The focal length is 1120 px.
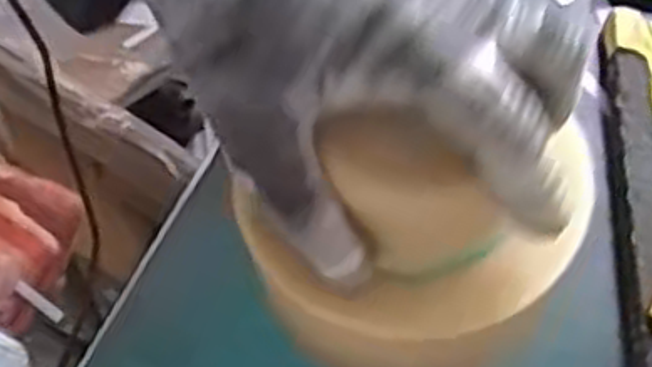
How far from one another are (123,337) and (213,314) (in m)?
0.04

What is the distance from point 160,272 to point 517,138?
238mm

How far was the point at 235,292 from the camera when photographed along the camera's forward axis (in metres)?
0.50

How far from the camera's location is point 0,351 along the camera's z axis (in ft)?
2.02

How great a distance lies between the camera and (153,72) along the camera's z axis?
103.7 cm

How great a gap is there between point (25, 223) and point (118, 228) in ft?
0.88

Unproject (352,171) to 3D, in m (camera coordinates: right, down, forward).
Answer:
(0.008, -0.003, 0.318)

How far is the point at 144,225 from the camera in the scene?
1087mm

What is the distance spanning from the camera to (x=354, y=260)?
0.32 m

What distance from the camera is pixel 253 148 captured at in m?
0.32

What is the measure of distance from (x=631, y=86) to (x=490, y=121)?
0.32 meters

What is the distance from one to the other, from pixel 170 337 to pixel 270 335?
0.145 feet

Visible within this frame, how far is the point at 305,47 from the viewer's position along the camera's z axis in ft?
1.01

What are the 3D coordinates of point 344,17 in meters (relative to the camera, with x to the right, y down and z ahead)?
(0.005, -0.045, 0.304)

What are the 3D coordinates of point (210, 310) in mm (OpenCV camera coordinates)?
(-51, 57, 500)

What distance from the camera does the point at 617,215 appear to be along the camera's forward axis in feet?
1.86

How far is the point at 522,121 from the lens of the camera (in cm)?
30.5
